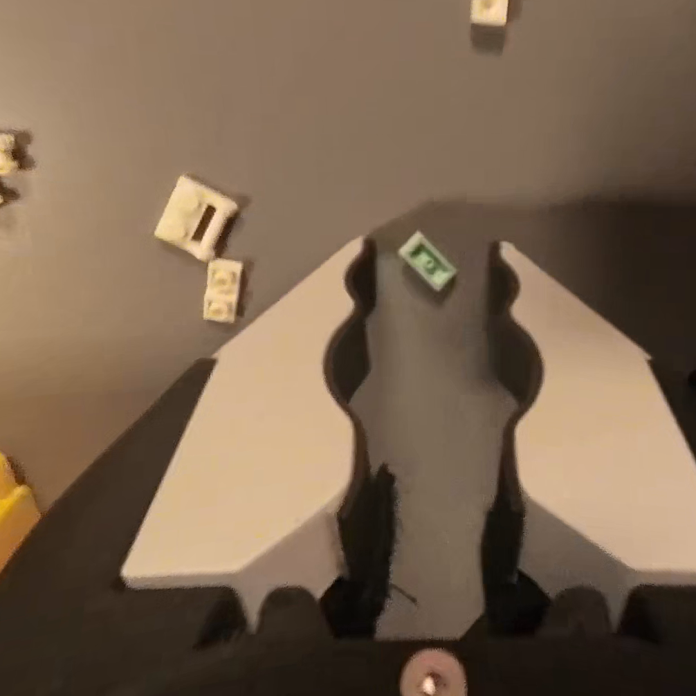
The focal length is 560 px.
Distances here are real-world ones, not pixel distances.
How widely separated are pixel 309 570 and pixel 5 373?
0.13 metres

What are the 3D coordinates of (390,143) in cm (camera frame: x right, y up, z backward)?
(1.2, 5.3, -14.0)

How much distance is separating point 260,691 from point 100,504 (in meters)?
0.04

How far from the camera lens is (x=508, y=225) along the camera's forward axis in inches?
5.94

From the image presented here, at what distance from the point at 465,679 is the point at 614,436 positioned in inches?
1.58

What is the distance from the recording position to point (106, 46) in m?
0.13

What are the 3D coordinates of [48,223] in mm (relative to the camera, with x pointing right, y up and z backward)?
(-70, 32, -149)

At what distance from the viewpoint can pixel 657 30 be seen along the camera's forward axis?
4.95 inches

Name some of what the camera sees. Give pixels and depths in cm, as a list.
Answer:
- grey table (315,44): 12.9 cm
- small green plate (427,262): 14.9 cm

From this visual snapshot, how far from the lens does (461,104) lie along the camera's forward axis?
135 mm

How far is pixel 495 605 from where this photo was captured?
22.7 centimetres

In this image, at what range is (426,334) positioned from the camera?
0.17 meters

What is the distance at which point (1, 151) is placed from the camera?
13.5 centimetres

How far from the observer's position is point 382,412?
18.0 cm
